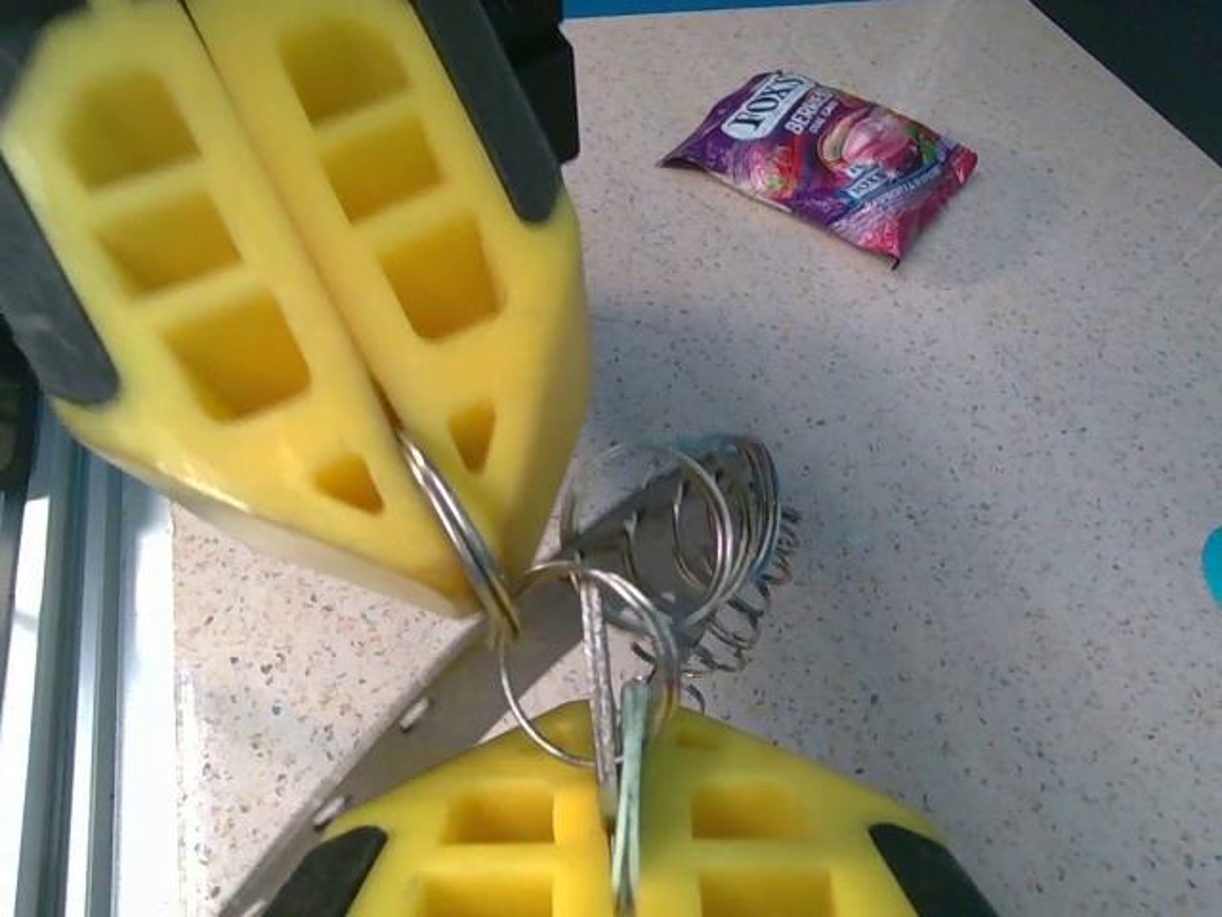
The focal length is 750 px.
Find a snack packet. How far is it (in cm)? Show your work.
Position in the image: (808, 148)
Edges: (713, 111), (942, 206)
Apparent span = √((942 − 713)² + (206 − 111)²) = 248 px
Physical span ≈ 15.7 cm
Depth = focal length × physical span / apparent span = 750 × 15.7 / 248 = 47.5 cm
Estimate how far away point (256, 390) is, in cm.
7.3
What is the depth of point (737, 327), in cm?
40.0
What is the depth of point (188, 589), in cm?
29.1
